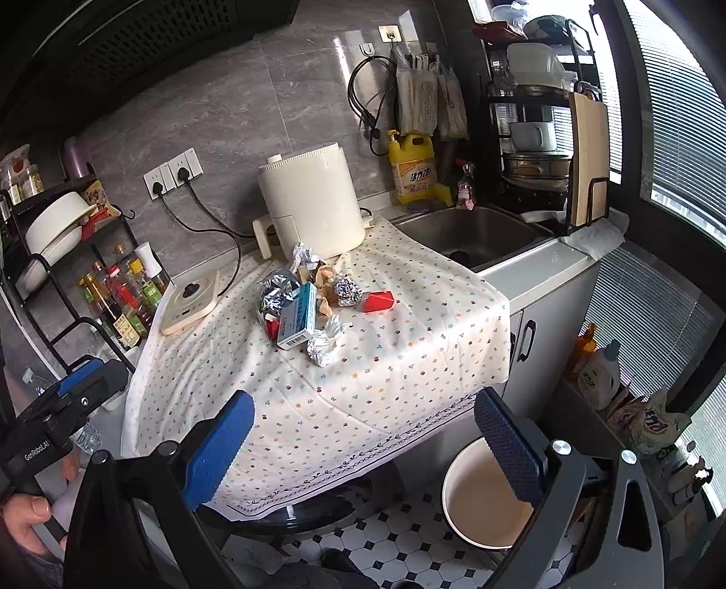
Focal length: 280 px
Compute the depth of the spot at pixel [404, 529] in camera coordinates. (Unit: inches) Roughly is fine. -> 34in
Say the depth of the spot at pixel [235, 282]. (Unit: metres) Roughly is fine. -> 0.68m
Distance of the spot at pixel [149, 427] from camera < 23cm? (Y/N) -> N
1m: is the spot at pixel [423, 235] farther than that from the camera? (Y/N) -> N
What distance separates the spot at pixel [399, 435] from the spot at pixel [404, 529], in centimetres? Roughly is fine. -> 73cm
